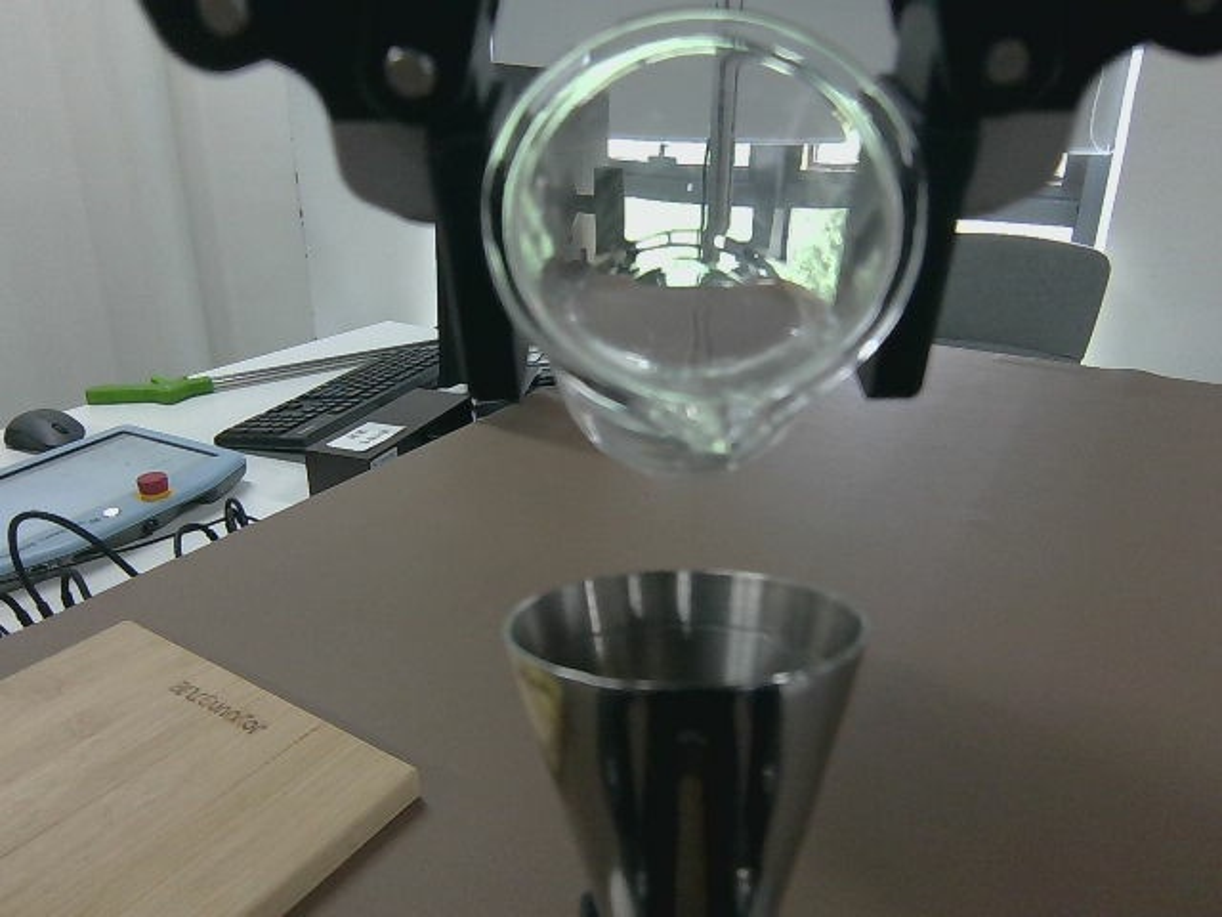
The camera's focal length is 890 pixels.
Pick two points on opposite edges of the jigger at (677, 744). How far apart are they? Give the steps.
Physical span ≈ 3.6 cm
Opposite edges: (541, 744), (831, 744)
Span in pixels = 831 - 541 = 290 px
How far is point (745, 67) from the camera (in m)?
0.098
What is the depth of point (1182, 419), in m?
0.946
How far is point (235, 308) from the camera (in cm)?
240.3
